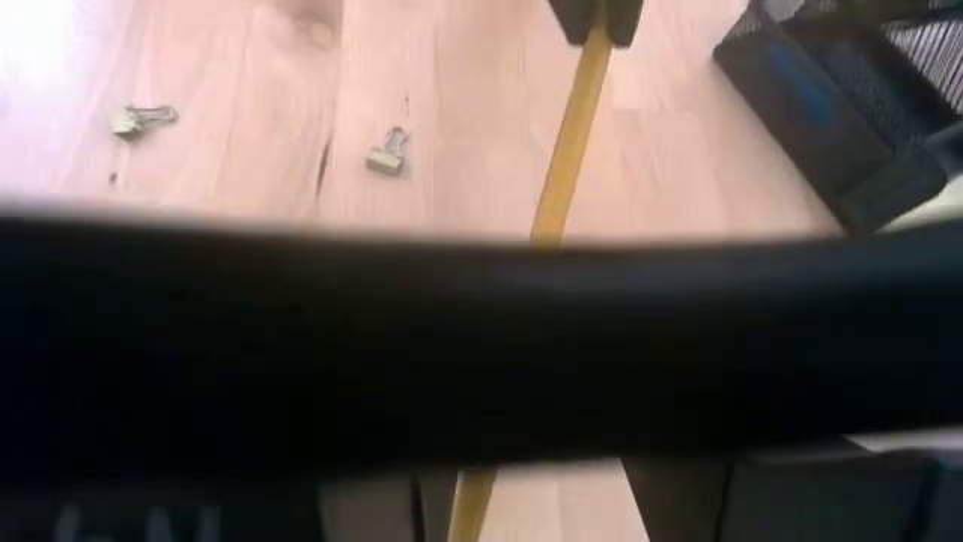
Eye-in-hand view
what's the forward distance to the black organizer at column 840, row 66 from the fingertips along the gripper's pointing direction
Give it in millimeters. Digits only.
189
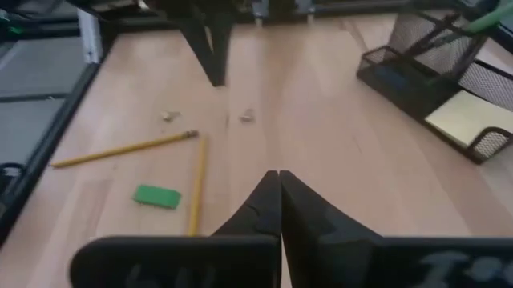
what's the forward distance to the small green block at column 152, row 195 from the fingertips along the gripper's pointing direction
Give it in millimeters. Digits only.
151
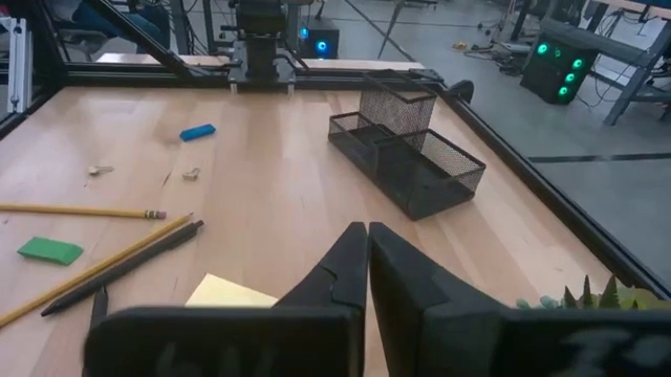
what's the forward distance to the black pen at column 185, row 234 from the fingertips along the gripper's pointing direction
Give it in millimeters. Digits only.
208
